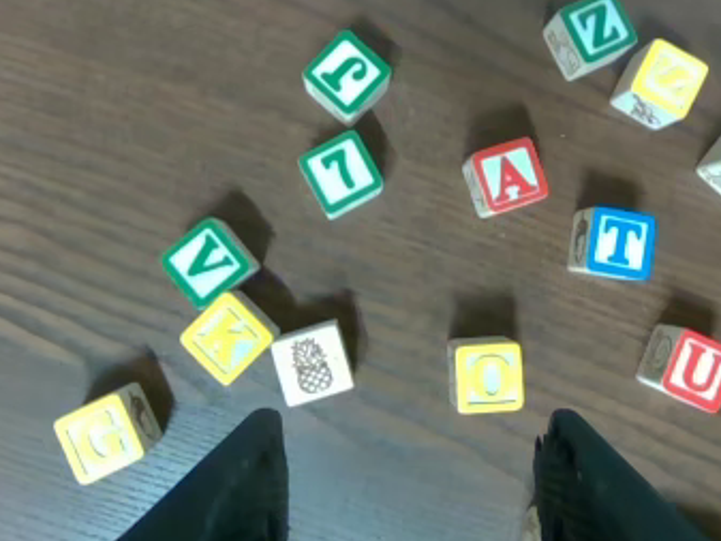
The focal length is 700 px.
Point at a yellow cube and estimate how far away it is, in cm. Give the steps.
Position in the image: (666, 73)
Opposite edges: (640, 120), (679, 49)
Apparent size = √((679 − 640)² + (120 − 49)²) = 81 px
Real size ≈ 3.8 cm
Depth = focal length × real size ÷ apparent size = 700 × 3.8 ÷ 81 = 32.8 cm
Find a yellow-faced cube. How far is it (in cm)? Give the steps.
Position in the image: (227, 334)
Opposite edges: (201, 363), (255, 309)
Apparent size = √((255 − 201)² + (363 − 309)²) = 76 px
Real size ≈ 3.3 cm
Depth = focal length × real size ÷ apparent size = 700 × 3.3 ÷ 76 = 30.4 cm
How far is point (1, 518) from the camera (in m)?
0.319
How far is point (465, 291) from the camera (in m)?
0.345
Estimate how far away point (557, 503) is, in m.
0.085
